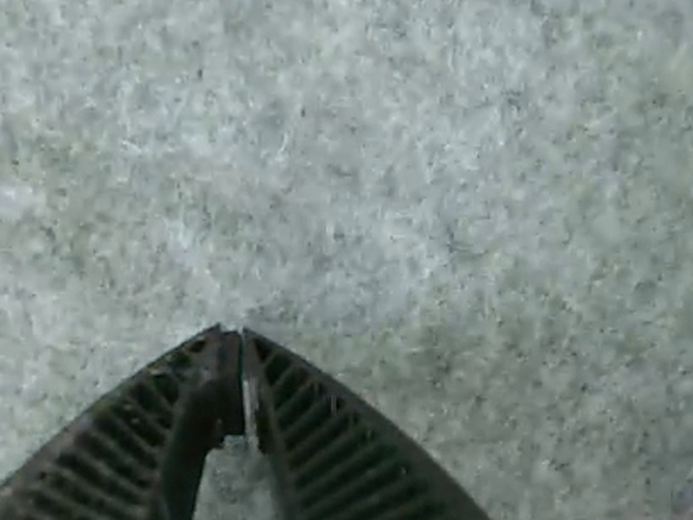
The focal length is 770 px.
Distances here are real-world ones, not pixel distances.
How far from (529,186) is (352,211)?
3.5cm

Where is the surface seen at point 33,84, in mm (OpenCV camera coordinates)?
(-53, -30, 127)

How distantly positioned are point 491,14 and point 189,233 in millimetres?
69

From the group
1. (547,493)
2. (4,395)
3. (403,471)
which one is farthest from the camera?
(547,493)

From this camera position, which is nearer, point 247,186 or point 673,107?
point 247,186

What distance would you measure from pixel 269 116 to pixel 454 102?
0.035 m

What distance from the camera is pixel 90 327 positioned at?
0.131 metres

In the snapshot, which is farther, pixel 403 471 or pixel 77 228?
pixel 77 228

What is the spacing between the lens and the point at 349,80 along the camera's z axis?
141mm

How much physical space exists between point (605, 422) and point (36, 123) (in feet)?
0.395

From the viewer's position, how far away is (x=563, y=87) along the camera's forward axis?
152 millimetres

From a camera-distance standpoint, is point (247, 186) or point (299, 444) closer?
point (299, 444)

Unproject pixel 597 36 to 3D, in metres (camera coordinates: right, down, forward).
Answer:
(0.047, -0.042, 0.153)

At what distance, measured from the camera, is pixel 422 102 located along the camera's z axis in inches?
5.69

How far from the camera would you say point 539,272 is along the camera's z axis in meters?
0.152

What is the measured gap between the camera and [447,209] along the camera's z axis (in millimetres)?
147

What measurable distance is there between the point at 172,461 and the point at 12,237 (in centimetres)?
5.2

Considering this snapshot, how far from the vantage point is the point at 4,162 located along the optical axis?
0.126 m

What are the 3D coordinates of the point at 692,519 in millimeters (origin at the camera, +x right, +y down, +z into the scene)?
(69, 52, 163)

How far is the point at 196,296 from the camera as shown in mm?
136

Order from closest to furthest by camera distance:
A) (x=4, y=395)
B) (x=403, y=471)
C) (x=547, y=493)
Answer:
1. (x=403, y=471)
2. (x=4, y=395)
3. (x=547, y=493)

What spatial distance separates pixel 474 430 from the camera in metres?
0.150

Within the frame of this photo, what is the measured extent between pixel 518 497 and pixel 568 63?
83 mm
